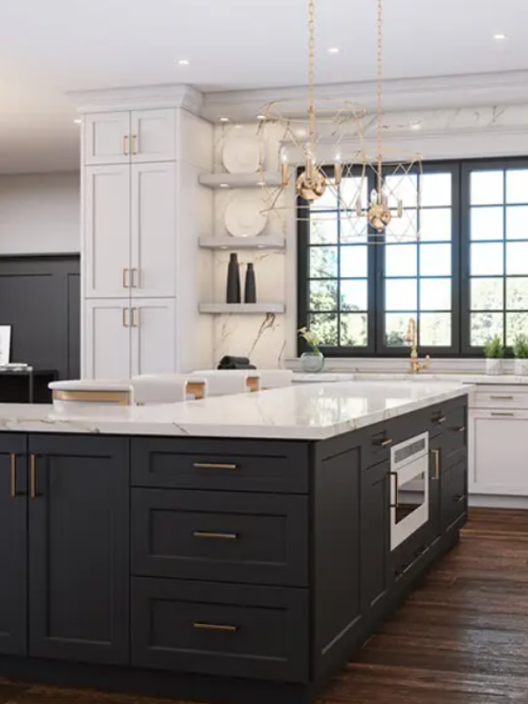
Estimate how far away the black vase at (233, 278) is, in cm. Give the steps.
Edge pixels: (233, 252), (233, 303)
Actual span ≈ 37.4 cm
Span in the image = 303 − 252 = 51 px
Focal length ≈ 1040 px
Distance from the camera = focal length × actual span ÷ span in the image = 1040 × 37.4 ÷ 51 = 762.7 cm
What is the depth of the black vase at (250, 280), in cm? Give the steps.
Edge pixels: (250, 262), (250, 303)
Actual span ≈ 30.0 cm
Span in the image = 303 − 262 = 41 px
Distance from the camera = focal length × actual span ÷ span in the image = 1040 × 30.0 ÷ 41 = 761.0 cm
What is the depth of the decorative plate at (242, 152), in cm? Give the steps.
Edge pixels: (221, 155), (262, 155)
Actual span ≈ 30.1 cm
Span in the image = 262 − 221 = 41 px
Distance from the camera = focal length × actual span ÷ span in the image = 1040 × 30.1 ÷ 41 = 763.5 cm
